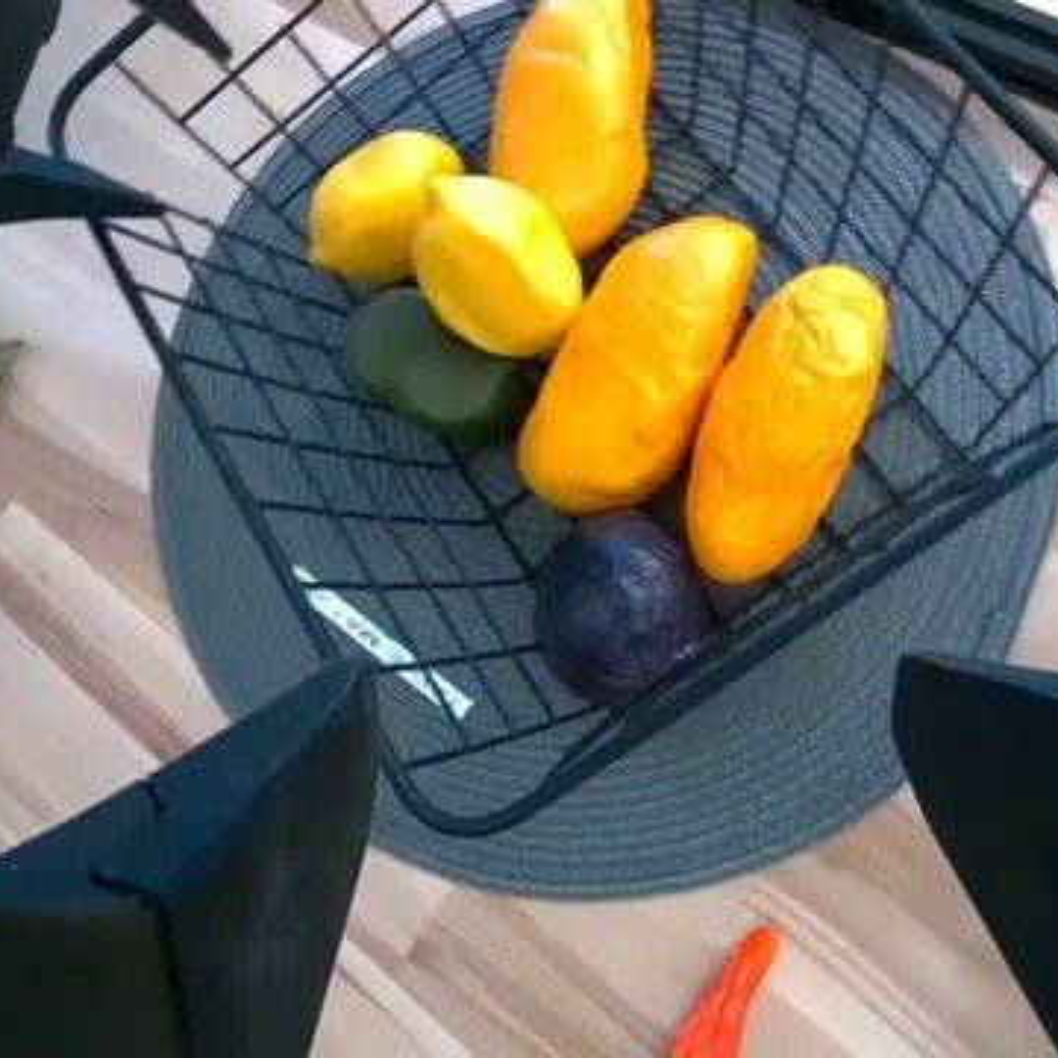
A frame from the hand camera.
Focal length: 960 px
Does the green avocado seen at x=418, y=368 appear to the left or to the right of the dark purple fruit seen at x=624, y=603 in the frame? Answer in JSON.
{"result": "left"}
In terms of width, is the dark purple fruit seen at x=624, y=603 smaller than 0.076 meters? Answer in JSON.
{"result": true}
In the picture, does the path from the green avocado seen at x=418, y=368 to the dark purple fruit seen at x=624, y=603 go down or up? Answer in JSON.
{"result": "down"}
